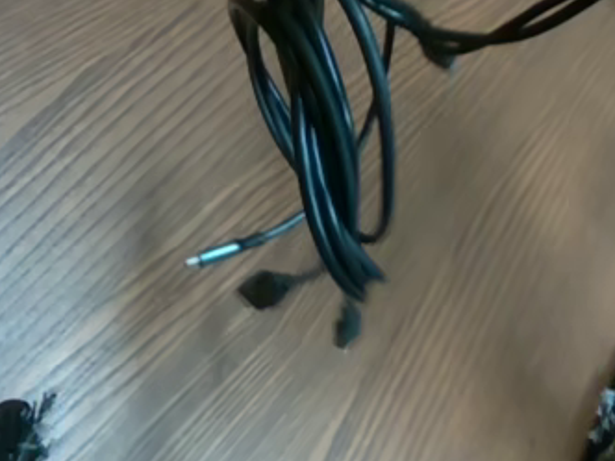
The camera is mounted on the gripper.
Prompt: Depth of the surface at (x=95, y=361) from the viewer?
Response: The depth is 35.2 cm.

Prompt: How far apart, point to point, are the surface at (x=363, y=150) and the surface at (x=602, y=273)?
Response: roughly 28.4 cm

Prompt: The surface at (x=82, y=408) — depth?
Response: The depth is 34.3 cm.

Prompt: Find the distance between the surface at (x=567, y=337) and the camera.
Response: Somewhere near 53.5 cm.

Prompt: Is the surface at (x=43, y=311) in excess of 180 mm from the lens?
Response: Yes

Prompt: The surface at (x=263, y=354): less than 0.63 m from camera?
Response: Yes

